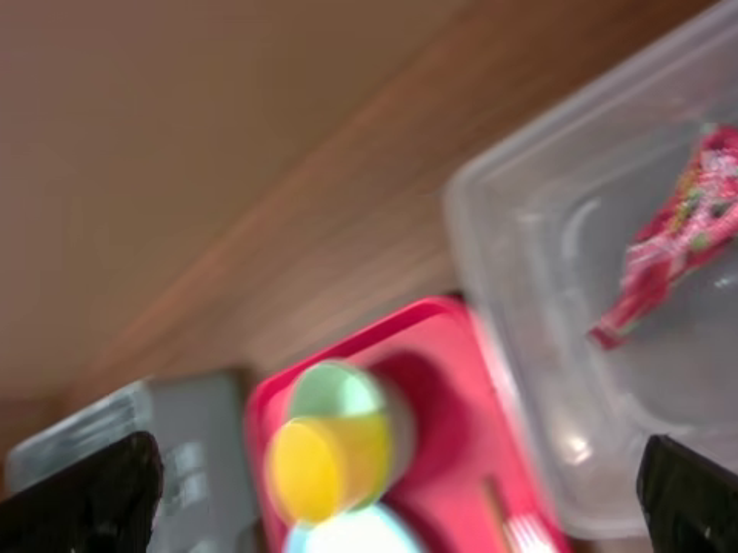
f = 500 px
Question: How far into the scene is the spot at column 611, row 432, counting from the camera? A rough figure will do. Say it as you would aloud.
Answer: Twelve inches

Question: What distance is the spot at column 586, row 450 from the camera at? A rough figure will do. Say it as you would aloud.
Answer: Twelve inches

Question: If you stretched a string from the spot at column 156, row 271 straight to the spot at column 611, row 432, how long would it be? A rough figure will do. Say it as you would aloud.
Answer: Twenty-two inches

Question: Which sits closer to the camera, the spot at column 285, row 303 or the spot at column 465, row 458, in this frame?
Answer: The spot at column 465, row 458

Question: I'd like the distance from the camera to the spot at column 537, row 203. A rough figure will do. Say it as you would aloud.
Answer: Thirteen inches

